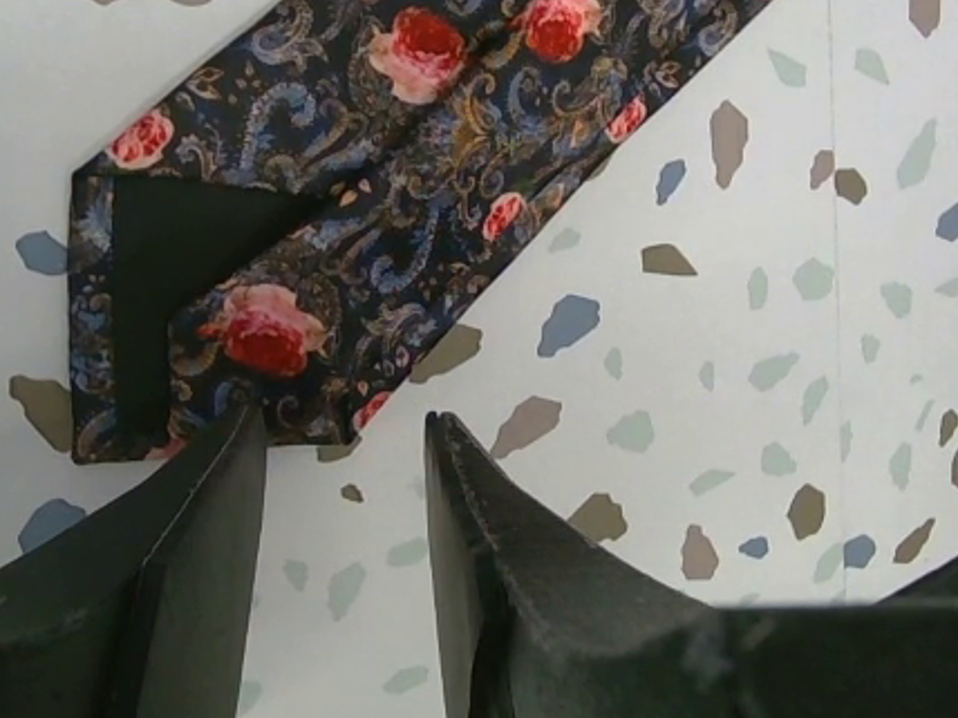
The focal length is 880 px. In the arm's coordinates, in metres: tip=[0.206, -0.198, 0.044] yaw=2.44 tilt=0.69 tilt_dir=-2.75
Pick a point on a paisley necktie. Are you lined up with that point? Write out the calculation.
Paisley necktie: at (298, 220)
Spot straight below the gripper: (301, 378)
Error right in the picture: about 0.001 m
Error up in the picture: about 0.031 m
Picture right, in the arm's axes = (cos(yaw), sin(yaw)) = (cos(2.44), sin(2.44)) = (-0.764, 0.645)
Picture up, in the arm's axes = (-sin(yaw), cos(yaw)) = (-0.645, -0.764)
Move = error right * picture right + error up * picture up = 0.001 * (-0.764, 0.645) + 0.031 * (-0.645, -0.764) = (-0.021, -0.023) m
Goal = tip + move = (0.206, -0.198) + (-0.021, -0.023) = (0.185, -0.221) m
Distance to move = sqrt((-0.021)^2 + (-0.023)^2) = 0.031 m
Lined up (within 0.02 m)? 0.031 >= 0.02, so no
